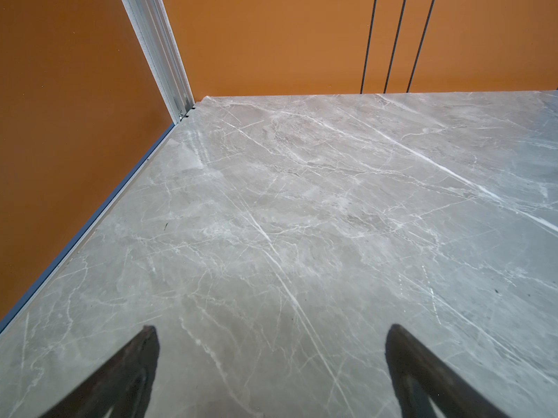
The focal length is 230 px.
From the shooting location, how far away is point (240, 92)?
441 millimetres

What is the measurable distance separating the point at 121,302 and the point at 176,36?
0.405m

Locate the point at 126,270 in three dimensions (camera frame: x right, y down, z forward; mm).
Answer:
(-138, 52, 209)

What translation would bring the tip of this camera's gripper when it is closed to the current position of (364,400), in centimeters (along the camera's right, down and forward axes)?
(5.3, 5.4, 4.4)

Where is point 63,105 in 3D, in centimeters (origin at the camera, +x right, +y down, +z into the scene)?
(-25.3, -11.4, 26.6)

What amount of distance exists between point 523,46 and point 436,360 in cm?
46.2

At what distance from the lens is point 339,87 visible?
0.406 m

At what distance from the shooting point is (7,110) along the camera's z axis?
0.219m

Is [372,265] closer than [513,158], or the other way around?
[372,265]

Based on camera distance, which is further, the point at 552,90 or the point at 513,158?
the point at 552,90

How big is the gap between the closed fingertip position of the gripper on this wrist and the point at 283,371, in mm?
74

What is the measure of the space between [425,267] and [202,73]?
449mm

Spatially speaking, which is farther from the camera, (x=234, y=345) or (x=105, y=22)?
(x=105, y=22)

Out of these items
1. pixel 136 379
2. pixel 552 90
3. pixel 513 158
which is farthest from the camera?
pixel 552 90

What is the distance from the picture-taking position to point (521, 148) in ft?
0.866

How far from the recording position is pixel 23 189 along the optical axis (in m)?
0.235

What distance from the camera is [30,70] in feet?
0.768

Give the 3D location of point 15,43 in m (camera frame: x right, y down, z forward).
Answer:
(-0.261, -0.154, 0.222)

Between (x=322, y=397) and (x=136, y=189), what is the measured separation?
0.274 meters

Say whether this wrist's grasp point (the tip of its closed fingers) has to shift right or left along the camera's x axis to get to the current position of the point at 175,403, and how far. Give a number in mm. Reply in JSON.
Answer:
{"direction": "left", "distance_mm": 60}

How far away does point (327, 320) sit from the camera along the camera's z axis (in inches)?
6.60

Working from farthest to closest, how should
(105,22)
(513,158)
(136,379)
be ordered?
(105,22), (513,158), (136,379)

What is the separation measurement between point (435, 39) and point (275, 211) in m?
0.341

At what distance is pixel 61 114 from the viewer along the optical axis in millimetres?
266

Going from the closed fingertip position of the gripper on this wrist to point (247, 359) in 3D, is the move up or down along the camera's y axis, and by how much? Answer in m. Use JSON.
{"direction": "down", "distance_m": 0.044}

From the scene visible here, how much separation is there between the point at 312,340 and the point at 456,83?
427 mm

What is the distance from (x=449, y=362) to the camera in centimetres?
14.7
